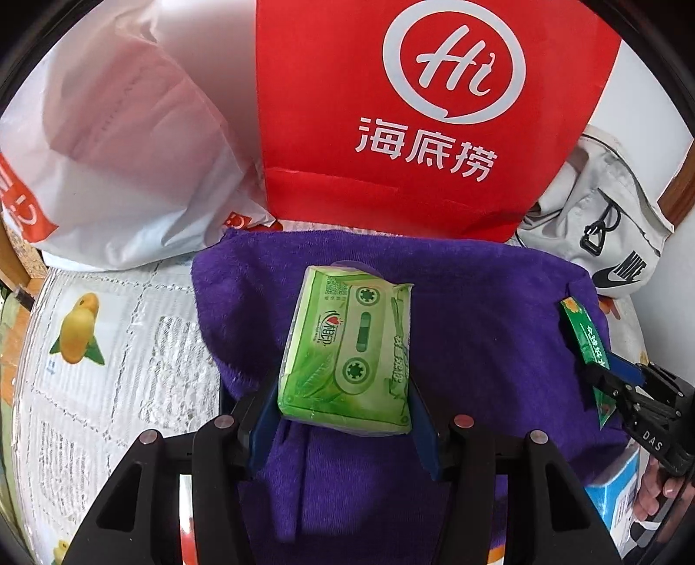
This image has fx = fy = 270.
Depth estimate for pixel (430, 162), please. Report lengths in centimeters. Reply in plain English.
In camera coordinates, pixel (430, 162) has a depth of 15.5 cm.
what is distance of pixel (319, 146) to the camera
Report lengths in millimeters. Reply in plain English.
The distance from the camera to pixel (319, 146) is 154 mm.
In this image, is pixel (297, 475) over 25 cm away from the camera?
no
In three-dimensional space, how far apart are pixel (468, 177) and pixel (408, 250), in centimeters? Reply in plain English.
The Euclidean distance from pixel (468, 177) to pixel (408, 250) measures 7.1 cm.
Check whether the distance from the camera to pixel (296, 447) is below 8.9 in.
yes
